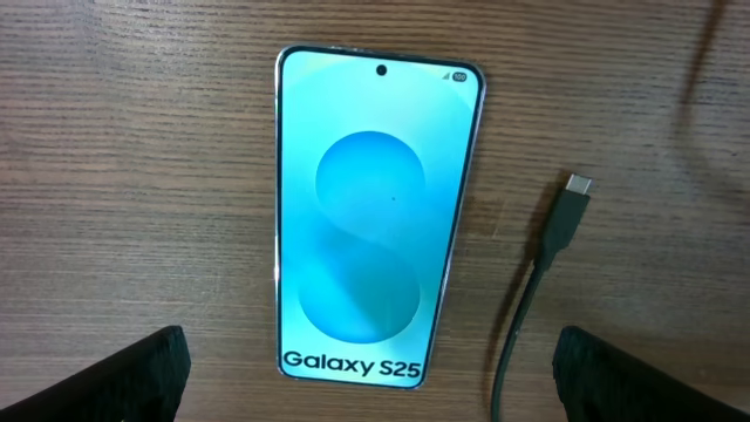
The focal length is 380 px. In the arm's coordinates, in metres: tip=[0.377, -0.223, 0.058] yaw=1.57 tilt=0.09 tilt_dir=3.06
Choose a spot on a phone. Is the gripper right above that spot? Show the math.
Phone: at (375, 211)
Spot straight below the gripper: (372, 244)
Error right in the picture ≈ 0.001 m
Error up in the picture ≈ 0.014 m
Picture right, in the arm's axes = (cos(yaw), sin(yaw)) = (cos(1.57), sin(1.57)) = (0.001, 1.000)
Picture up, in the arm's axes = (-sin(yaw), cos(yaw)) = (-1.000, 0.001)
Move = error right × picture right + error up × picture up = 0.001 × (0.001, 1.000) + 0.014 × (-1.000, 0.001) = (-0.014, 0.001) m
Goal = tip + move = (0.377, -0.223) + (-0.014, 0.001) = (0.363, -0.222) m
Distance to move = √((-0.014)² + 0.001²) = 0.014 m
Lined up (within 0.02 m)? 0.014 < 0.02, so yes
